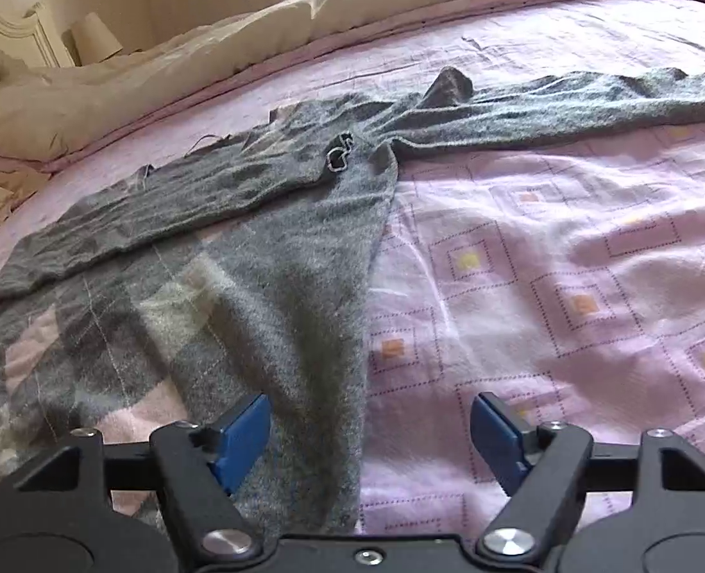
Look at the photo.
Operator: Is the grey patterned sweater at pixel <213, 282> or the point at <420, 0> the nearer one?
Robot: The grey patterned sweater at pixel <213, 282>.
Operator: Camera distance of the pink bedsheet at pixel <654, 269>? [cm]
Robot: 16.6 centimetres.
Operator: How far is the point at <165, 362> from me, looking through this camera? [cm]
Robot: 22.9 centimetres.
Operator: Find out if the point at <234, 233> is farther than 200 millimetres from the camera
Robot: Yes.
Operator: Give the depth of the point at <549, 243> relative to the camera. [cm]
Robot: 19.6 centimetres.
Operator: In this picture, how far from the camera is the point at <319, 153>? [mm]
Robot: 345 millimetres.
